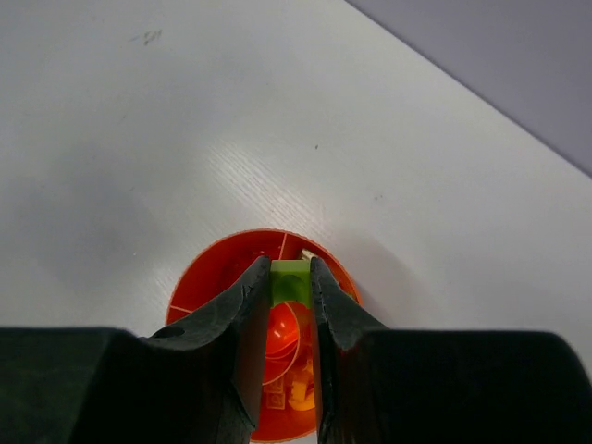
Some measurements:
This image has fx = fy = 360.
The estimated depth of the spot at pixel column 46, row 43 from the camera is 0.44 m.
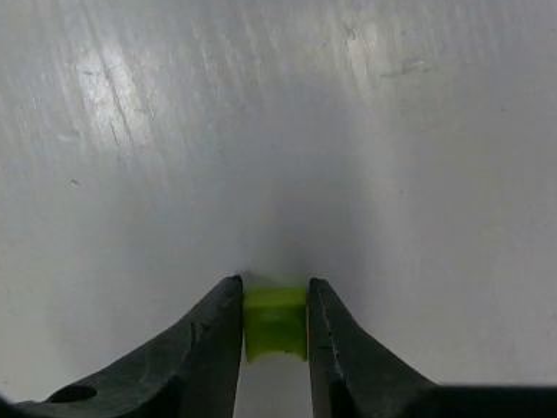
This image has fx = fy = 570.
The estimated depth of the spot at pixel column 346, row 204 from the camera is 0.15 m.
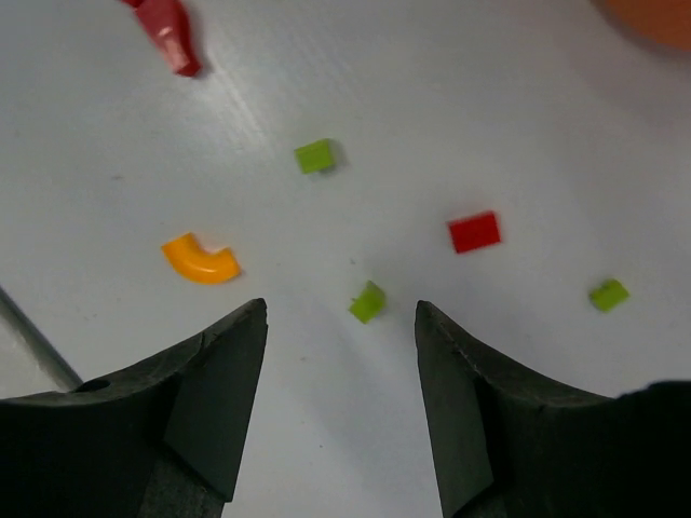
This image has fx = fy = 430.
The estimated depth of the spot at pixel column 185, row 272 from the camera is 0.24 m.
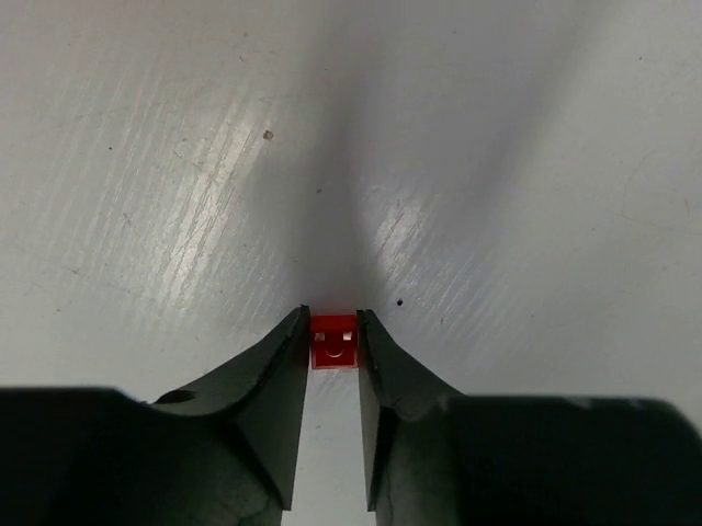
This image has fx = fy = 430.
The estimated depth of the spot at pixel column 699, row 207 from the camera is 0.15 m.
